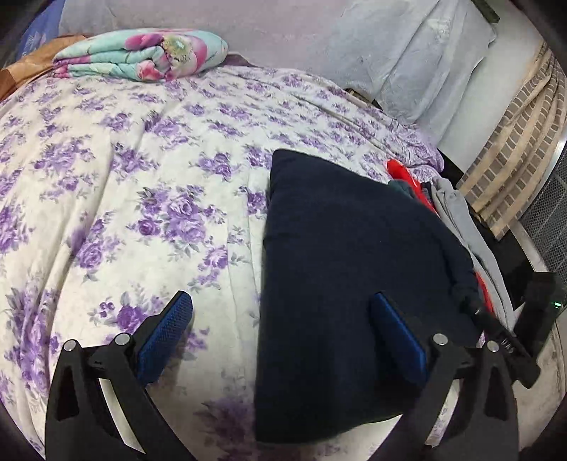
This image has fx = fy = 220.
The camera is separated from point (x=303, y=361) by 0.086m.
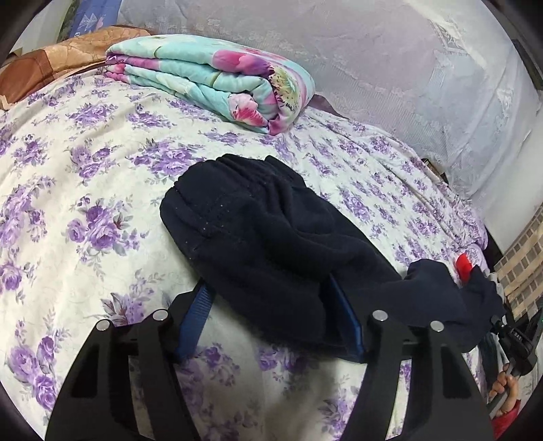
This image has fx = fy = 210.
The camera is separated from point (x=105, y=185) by 0.120m.
